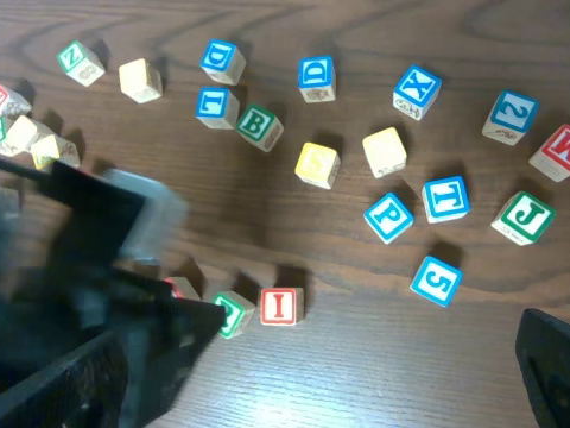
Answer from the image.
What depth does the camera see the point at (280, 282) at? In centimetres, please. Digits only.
35.8
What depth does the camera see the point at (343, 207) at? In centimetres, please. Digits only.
35.3
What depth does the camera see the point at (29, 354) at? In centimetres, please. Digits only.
16.9
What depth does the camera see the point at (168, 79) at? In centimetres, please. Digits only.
42.8
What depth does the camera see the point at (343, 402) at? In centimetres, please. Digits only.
32.6
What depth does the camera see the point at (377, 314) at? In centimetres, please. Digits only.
33.0
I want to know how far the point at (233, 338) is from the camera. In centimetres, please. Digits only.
36.2
